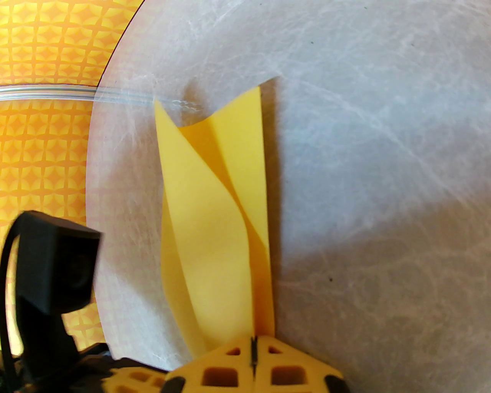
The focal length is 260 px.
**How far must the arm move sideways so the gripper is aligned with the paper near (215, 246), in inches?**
Approximately 0.6 in left.

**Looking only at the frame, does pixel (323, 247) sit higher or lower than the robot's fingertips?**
In the frame, pixel (323, 247) appears higher than the robot's fingertips.

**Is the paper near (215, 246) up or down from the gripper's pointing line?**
The gripper should go up.

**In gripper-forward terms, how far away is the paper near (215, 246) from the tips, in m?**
Around 0.025 m forward.

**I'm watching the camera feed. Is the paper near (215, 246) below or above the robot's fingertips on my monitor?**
In the shot, the paper near (215, 246) is above the robot's fingertips.

